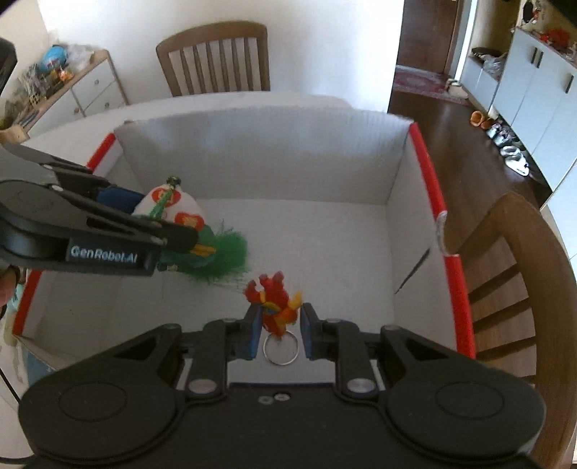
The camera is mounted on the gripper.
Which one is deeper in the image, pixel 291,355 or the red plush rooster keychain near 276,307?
Pixel 291,355
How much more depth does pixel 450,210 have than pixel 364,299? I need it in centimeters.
97 cm
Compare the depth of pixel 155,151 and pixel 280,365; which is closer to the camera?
Pixel 280,365
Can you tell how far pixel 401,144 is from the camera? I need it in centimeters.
20 cm
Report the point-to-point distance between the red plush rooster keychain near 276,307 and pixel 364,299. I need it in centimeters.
10 cm
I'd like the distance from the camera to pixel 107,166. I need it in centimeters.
21 cm
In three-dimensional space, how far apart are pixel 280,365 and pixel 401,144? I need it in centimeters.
21 cm
